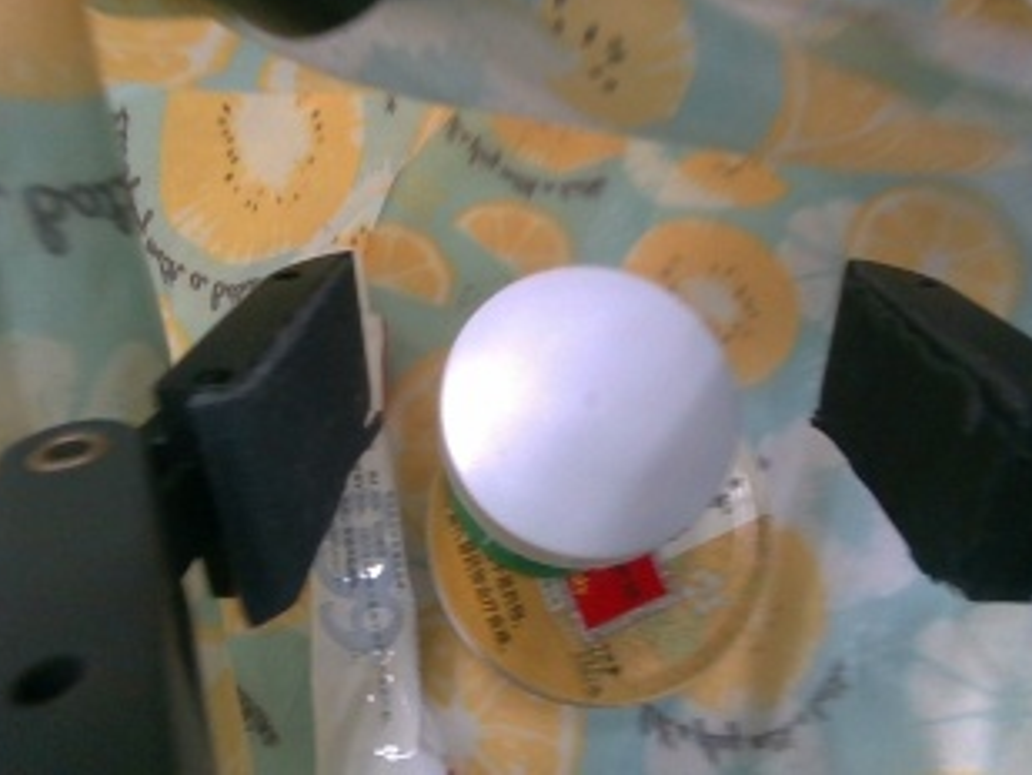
Is it the red label or the white-capped round jar that's closer to the camera? Answer: white-capped round jar
Can the hand, opened 8cm, get around the white-capped round jar? Answer: Yes
